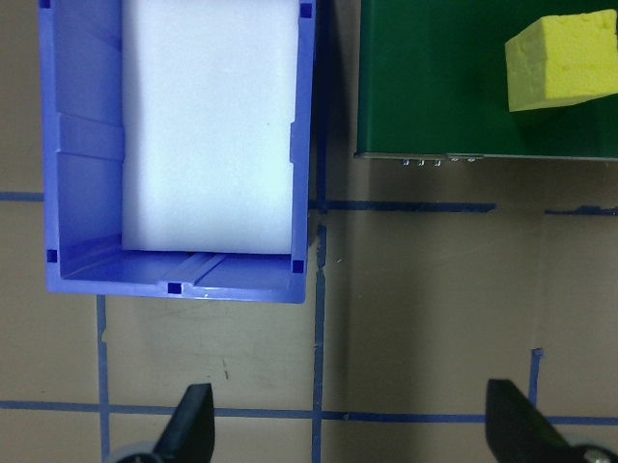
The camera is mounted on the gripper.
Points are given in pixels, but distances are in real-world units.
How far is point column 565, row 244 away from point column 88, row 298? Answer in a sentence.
The direct distance between point column 565, row 244 and point column 88, row 298 works out to 52.5 cm.

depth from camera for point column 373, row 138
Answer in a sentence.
The camera is separated from point column 373, row 138 by 39.8 cm.

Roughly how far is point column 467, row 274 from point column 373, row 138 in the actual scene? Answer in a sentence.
In the real scene, point column 467, row 274 and point column 373, row 138 are separated by 19.3 cm, point to point.

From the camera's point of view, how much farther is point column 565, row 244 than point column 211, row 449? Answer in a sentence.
The camera's distance to point column 565, row 244 is greater than its distance to point column 211, row 449 by 33.8 cm.

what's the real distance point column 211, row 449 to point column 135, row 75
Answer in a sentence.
Between point column 211, row 449 and point column 135, row 75, the distance is 39.0 cm.

